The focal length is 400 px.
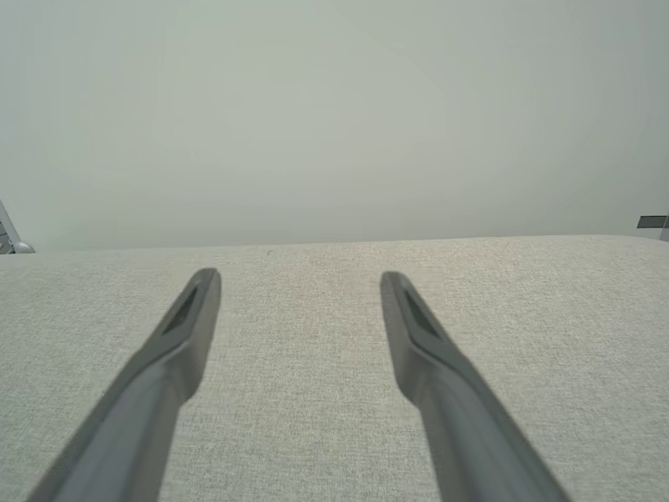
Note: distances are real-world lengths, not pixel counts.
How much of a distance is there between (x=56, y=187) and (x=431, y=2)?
2.299 feet

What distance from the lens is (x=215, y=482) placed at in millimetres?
213

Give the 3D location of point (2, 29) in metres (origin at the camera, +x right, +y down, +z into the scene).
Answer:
(-0.521, -0.351, 0.553)

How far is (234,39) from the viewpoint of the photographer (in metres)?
0.540

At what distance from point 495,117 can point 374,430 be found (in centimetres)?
47.5

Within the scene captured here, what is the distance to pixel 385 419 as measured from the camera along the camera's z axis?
24.7 cm

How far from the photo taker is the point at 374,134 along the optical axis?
1.945 ft

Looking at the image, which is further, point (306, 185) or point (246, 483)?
point (306, 185)

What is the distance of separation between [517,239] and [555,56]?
24.6 centimetres

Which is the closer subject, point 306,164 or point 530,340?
point 530,340

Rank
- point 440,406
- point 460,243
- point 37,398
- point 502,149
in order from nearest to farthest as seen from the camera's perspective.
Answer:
1. point 440,406
2. point 37,398
3. point 460,243
4. point 502,149

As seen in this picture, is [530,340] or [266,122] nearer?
[530,340]

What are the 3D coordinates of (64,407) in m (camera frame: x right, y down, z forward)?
(-0.185, 0.108, 0.254)

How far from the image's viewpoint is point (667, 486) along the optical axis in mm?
214

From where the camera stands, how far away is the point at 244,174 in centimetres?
64.6

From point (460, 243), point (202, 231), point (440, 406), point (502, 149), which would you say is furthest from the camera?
point (202, 231)

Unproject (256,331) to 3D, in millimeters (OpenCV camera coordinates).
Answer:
(-63, 65, 319)

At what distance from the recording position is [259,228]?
27.42 inches

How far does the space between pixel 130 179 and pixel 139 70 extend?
191mm

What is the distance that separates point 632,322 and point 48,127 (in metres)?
0.831

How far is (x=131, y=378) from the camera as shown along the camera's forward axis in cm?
7.0

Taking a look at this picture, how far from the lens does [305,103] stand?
22.77 inches

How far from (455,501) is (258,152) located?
60.8 centimetres
